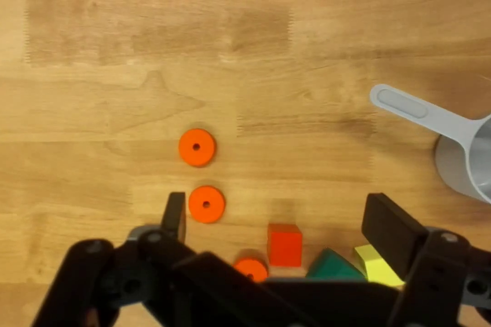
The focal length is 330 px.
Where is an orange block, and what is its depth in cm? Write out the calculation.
Location: (284, 234)
Edge pixels: (268, 245), (301, 245)
Apparent size = 301 - 268 = 33 px
Physical size: about 3.1 cm
Depth = focal length * physical size / apparent size = 330 * 3.1 / 33 = 31.0 cm
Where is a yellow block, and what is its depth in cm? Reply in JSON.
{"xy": [379, 274], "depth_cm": 30.6}
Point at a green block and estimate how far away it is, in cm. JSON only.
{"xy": [331, 268], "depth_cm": 30.4}
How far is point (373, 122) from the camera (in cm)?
32.8
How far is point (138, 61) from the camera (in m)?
0.342
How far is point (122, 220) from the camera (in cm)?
35.1
